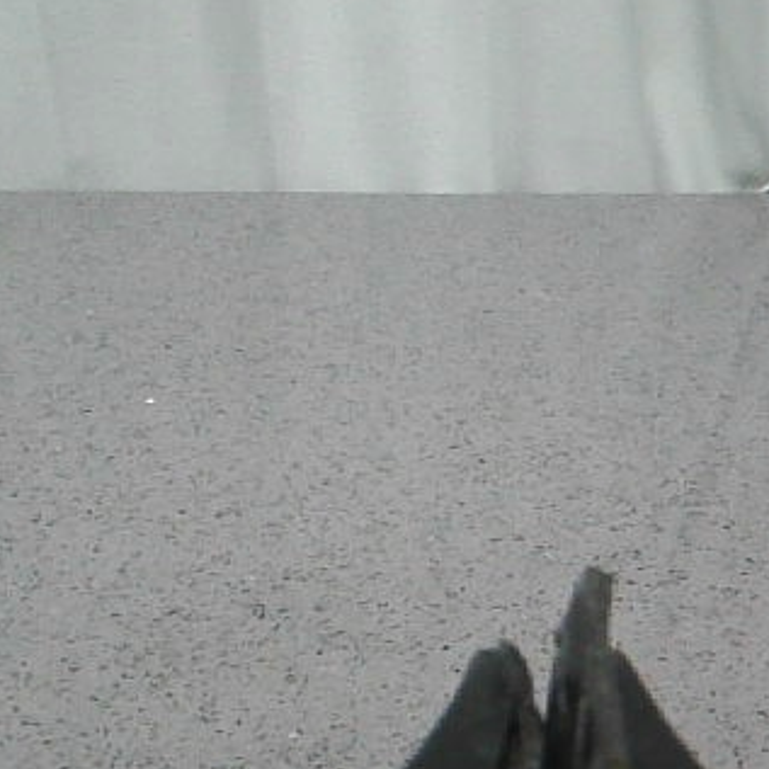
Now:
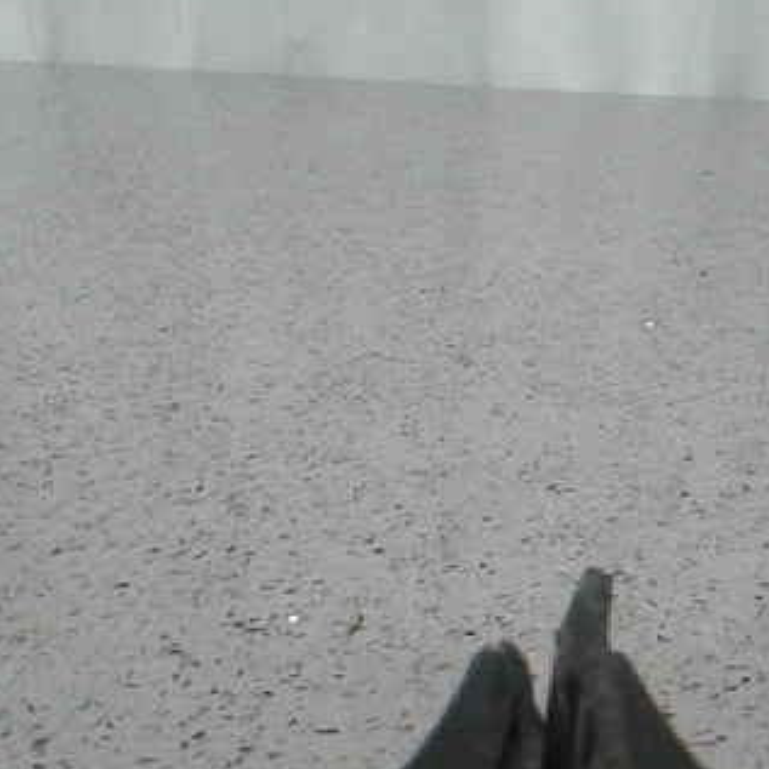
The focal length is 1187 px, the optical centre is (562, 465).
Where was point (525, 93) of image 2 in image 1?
[314, 199]
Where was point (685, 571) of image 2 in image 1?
out of view
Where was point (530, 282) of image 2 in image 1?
[320, 490]
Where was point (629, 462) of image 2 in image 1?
[408, 729]
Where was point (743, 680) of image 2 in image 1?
out of view
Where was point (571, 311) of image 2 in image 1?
[358, 528]
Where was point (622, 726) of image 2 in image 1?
on the gripper
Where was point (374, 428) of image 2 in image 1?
[177, 715]
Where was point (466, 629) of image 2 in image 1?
out of view
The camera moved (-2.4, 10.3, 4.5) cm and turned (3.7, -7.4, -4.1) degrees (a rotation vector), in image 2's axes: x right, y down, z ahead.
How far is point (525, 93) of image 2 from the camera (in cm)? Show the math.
Match in image 1: (314, 199)
Lens distortion: small
Without the rotation = (314, 199) rotated by (-3.7, 7.4, 4.1) degrees = (489, 271)
Shift in y = 271 - 93 = 178 px
Pixels from centre = 271 - 465 = -194 px
Depth = (focal length × move down - pixels from centre × move ahead) / shift = (1187 × 10.3 - (-194) × 4.5) / 178 = (12226.1 - (-873)) / 178 = 13099.1 / 178 = 73.6 cm
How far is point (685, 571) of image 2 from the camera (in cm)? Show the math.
Match in image 1: out of view, so can't triangulate
Estimated depth ≈ 27.0 cm
